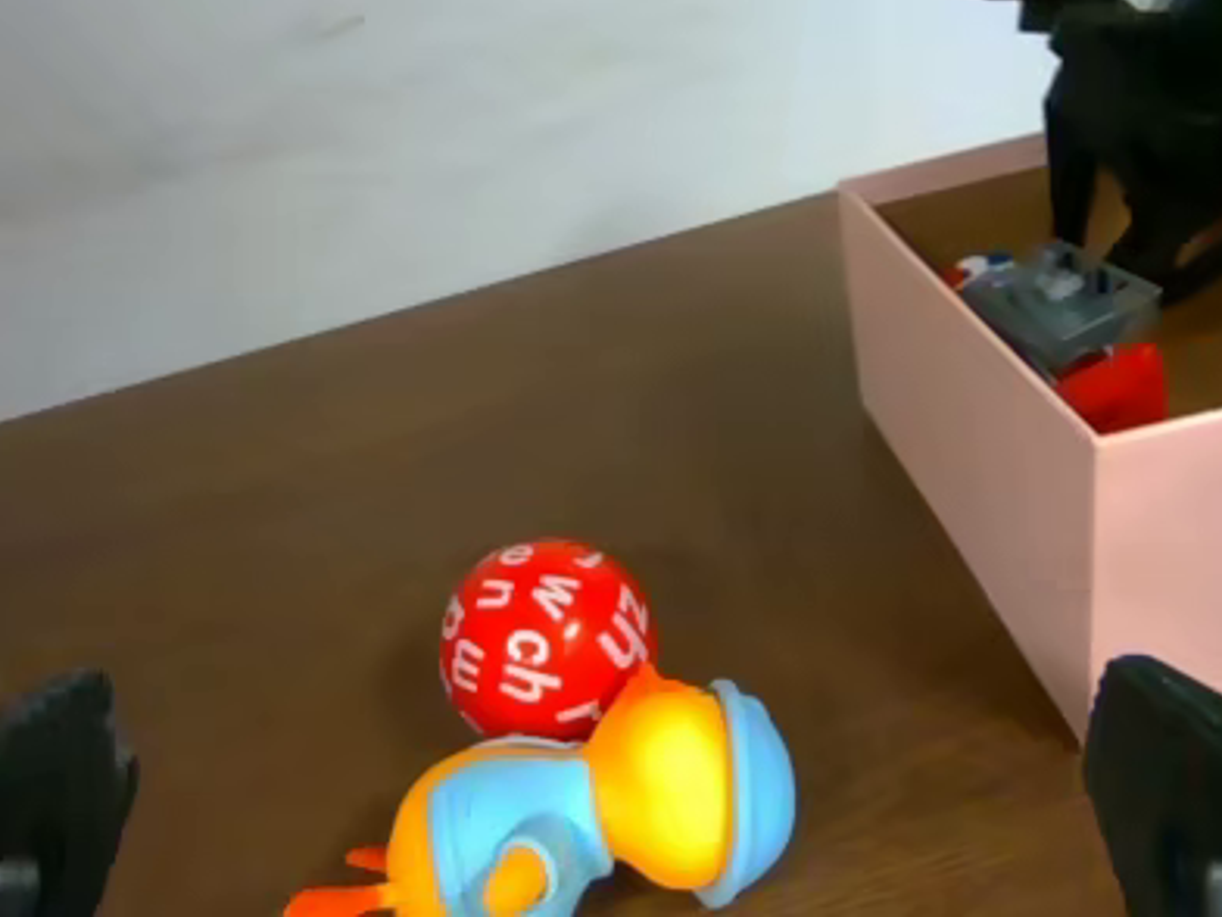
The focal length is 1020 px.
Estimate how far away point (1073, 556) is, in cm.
24.5
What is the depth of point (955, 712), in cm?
29.4
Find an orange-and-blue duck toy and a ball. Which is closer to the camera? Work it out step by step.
Orange-and-blue duck toy: pixel (665, 796), depth ≈ 24.6 cm
Ball: pixel (547, 637), depth ≈ 28.7 cm
Compare the depths: 24.6 < 28.7
Closer: orange-and-blue duck toy
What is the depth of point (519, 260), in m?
0.641
